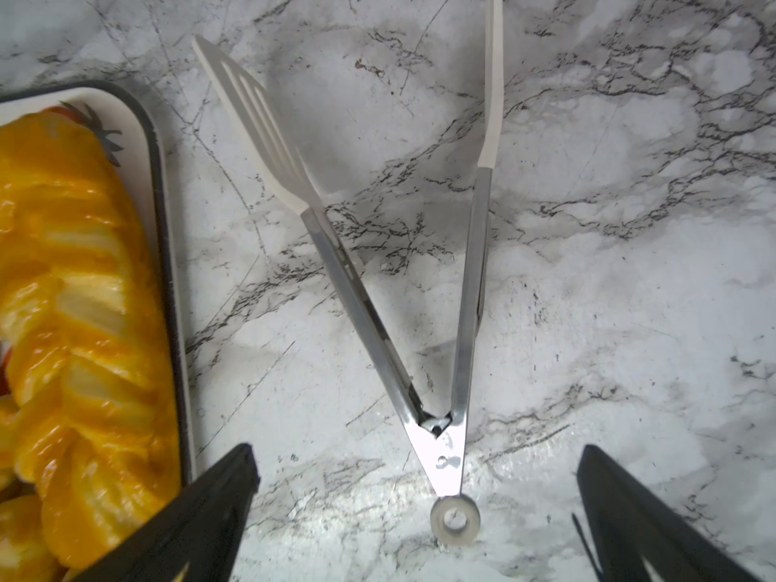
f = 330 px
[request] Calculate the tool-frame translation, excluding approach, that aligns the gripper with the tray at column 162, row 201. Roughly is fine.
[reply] It's 0.16 m to the left and 0.04 m up in the gripper's frame.
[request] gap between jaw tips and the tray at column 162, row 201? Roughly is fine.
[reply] The gap is 0.21 m.
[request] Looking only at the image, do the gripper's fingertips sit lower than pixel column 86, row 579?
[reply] No.
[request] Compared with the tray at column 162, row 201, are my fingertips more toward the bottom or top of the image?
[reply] The fingertips are closer to the bottom edge than the tray at column 162, row 201.
